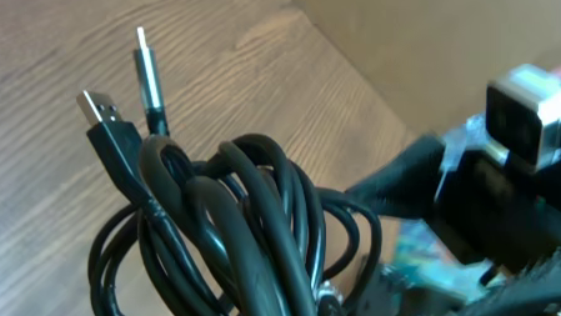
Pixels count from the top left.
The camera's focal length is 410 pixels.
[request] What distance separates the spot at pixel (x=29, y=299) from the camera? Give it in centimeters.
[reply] 35.4
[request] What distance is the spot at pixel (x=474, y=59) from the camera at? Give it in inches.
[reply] 30.2
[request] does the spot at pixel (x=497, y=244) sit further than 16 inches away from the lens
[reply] nope
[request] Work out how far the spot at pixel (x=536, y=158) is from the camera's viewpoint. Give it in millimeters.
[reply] 203
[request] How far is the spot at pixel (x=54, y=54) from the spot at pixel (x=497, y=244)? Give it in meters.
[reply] 0.483
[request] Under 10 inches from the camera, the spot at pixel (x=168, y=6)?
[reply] nope
